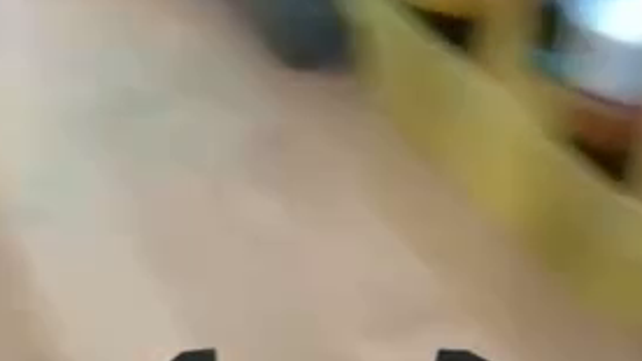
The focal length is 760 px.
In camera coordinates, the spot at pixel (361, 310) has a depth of 29.0cm.
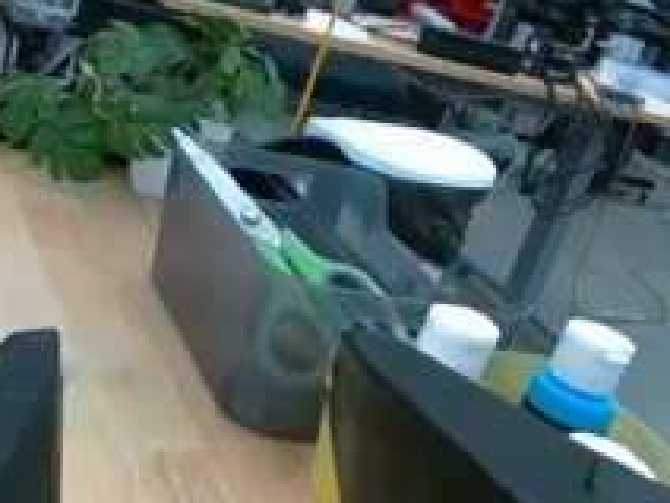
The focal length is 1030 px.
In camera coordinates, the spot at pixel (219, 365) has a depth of 45.8cm.
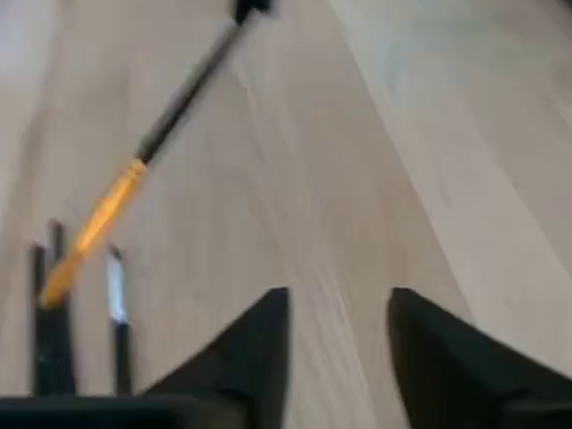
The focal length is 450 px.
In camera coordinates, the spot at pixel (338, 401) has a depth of 16.1cm.
